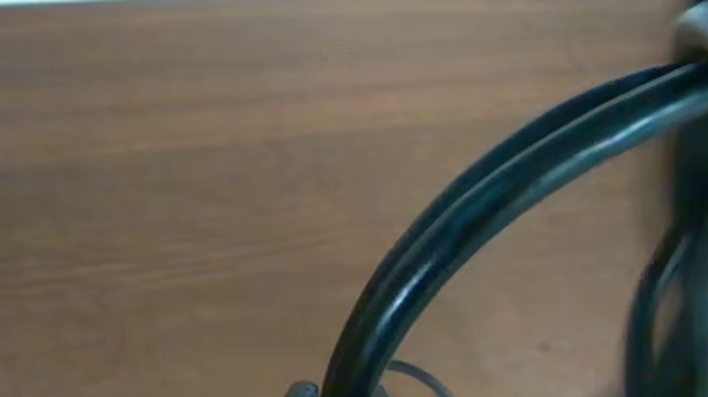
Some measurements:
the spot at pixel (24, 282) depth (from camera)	0.385m
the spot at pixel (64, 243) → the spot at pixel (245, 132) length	0.147m
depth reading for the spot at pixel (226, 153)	0.454m
